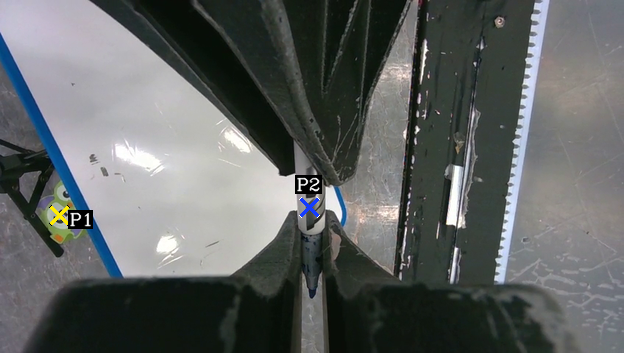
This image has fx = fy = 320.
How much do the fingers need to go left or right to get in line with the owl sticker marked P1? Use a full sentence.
The off-center distance of the owl sticker marked P1 from the gripper centerline is 27.7 centimeters left.
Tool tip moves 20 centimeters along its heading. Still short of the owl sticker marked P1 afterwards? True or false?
False.
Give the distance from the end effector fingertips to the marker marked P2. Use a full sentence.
The marker marked P2 sits 4.3 centimeters from the gripper's fingertips.
